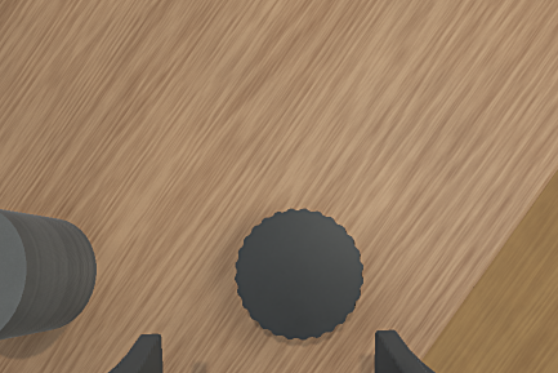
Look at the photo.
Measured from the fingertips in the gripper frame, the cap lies 1 in to the right, 1 in up and 2 in forward.
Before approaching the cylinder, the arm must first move 4 in to the left and 1 in up.
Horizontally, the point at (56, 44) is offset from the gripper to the left.
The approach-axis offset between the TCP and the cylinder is 2 in.
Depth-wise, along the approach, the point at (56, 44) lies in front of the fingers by 5 in.
